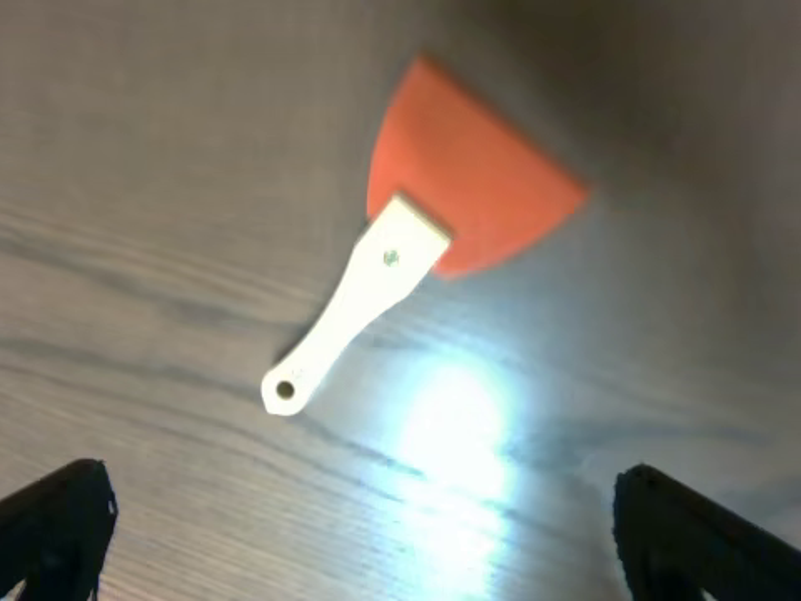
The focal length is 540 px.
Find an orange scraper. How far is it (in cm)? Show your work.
Location: (473, 194)
Endpoints: (271, 413), (505, 123)
Size in pixels = sqrt((505 - 271)^2 + (413 - 123)^2) = 373 px
Physical size ≈ 18.2 cm
Distance from the camera = focal length * physical size / size in pixels = 540 * 18.2 / 373 = 26.3 cm
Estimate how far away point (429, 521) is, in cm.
28.8
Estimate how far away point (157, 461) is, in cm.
32.9
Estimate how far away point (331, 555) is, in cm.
30.8
